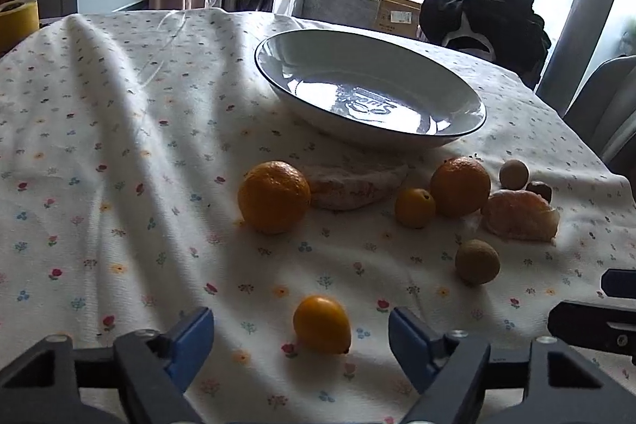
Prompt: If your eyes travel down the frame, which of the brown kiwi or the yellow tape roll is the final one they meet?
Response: the brown kiwi

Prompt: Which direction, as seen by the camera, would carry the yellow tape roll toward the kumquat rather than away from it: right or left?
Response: right

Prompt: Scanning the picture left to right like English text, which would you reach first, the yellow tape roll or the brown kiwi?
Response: the yellow tape roll

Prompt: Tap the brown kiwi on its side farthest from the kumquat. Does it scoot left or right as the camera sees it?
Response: left

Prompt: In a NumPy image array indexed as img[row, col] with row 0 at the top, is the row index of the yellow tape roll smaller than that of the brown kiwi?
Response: yes

